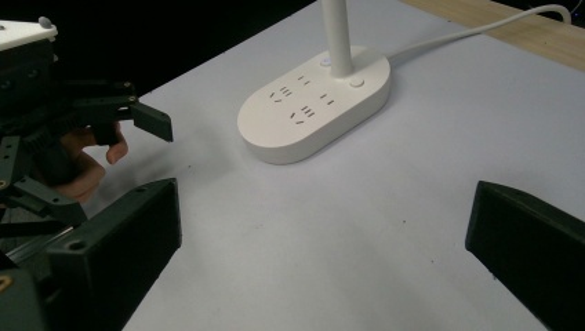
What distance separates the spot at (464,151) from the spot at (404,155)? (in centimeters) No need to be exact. 5 cm
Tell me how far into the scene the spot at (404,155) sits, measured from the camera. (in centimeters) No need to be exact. 28 cm
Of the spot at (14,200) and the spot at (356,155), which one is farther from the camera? The spot at (356,155)
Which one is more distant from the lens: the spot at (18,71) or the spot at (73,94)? The spot at (73,94)
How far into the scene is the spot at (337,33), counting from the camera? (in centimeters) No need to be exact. 28 cm
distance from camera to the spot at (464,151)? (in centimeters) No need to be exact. 27 cm
